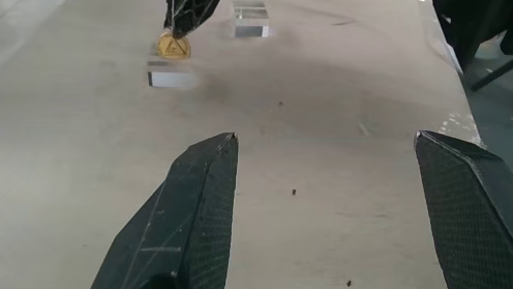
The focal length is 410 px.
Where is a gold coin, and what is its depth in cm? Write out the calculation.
Pixel: (171, 48)
Endpoints: (157, 44), (189, 44)
Size in the image = 189 − 157 = 32 px
Real size ≈ 2.1 cm
Distance from the camera = focal length × real size ÷ size in the image = 410 × 2.1 ÷ 32 = 26.9 cm
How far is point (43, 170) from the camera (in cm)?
21.3
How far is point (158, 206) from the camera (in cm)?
6.8
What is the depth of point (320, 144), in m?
0.26
